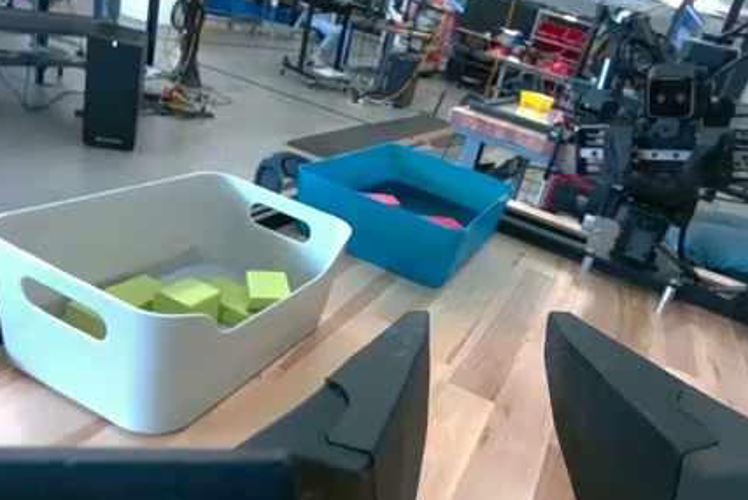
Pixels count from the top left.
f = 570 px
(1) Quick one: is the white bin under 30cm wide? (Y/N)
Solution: Y.
